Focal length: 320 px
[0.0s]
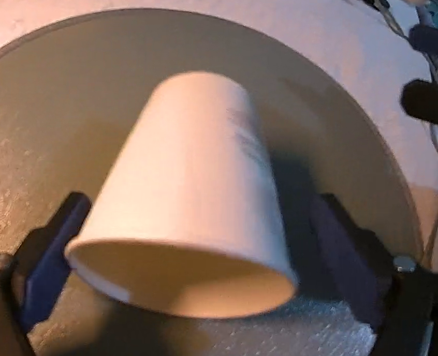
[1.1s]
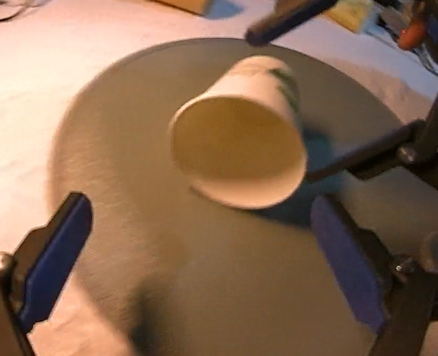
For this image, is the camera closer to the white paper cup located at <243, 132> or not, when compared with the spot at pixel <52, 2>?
yes

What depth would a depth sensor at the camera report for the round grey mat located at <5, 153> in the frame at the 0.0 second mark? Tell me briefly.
Looks like 13.2 centimetres.

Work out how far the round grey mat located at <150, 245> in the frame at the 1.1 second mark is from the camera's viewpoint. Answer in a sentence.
It's roughly 15.8 centimetres from the lens.

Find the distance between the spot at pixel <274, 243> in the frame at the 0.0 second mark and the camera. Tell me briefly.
Roughly 7.9 centimetres from the viewpoint.

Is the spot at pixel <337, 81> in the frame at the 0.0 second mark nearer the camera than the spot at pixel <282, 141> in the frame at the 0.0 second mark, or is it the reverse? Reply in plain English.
The spot at pixel <282, 141> in the frame at the 0.0 second mark, it seems.

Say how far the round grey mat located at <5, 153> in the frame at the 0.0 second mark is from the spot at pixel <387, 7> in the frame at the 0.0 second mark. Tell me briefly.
Close to 46.5 centimetres.

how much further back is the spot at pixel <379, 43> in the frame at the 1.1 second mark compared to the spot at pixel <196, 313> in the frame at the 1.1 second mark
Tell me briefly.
Looks like 26.7 centimetres.

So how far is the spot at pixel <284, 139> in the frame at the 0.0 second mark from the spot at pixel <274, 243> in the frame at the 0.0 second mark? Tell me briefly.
approx 12.2 centimetres

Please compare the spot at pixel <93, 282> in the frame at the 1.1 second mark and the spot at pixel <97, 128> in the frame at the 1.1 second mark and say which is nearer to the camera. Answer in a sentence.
The spot at pixel <93, 282> in the frame at the 1.1 second mark is nearer the lens.

